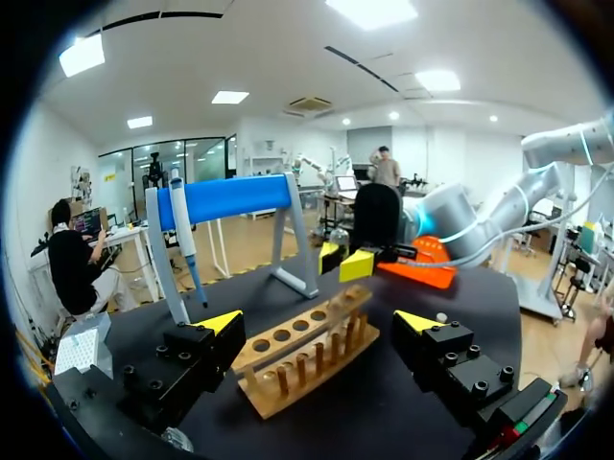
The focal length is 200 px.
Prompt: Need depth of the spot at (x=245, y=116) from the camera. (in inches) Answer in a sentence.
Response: Along the camera's viewing axis, the spot at (x=245, y=116) is 157.4in out.

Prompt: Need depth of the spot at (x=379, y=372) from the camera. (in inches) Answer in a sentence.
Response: Along the camera's viewing axis, the spot at (x=379, y=372) is 9.9in out.

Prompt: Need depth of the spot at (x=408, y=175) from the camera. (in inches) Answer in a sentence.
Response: Along the camera's viewing axis, the spot at (x=408, y=175) is 192.1in out.

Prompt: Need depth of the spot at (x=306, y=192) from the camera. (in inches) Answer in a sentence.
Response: Along the camera's viewing axis, the spot at (x=306, y=192) is 126.5in out.

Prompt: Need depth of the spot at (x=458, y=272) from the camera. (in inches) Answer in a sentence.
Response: Along the camera's viewing axis, the spot at (x=458, y=272) is 20.9in out.

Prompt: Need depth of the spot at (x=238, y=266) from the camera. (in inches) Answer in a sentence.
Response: Along the camera's viewing axis, the spot at (x=238, y=266) is 90.1in out.

